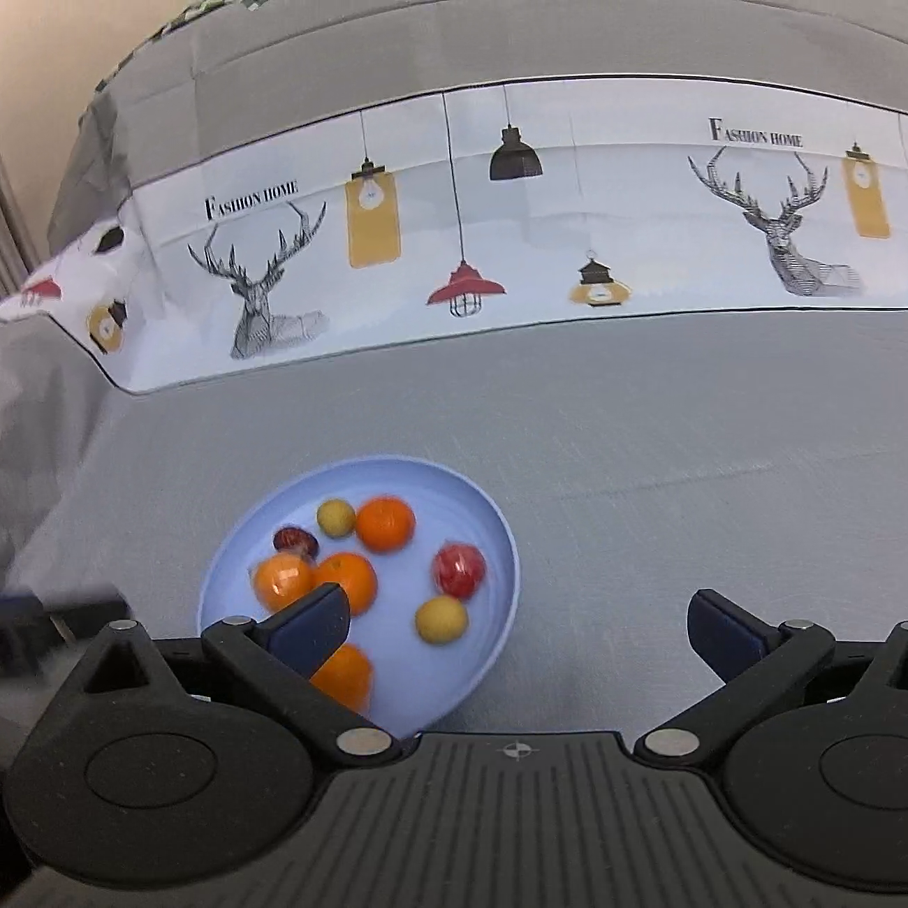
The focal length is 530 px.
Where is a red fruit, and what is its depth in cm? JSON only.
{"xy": [459, 566], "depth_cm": 28.2}
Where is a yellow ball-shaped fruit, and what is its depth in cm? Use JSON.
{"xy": [440, 619], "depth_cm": 26.7}
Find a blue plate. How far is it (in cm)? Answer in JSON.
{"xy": [420, 682], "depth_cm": 25.9}
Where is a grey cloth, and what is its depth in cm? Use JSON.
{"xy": [851, 471], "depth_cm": 32.7}
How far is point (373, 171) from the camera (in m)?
0.52
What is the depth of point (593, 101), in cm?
48.8
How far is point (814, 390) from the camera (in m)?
0.39
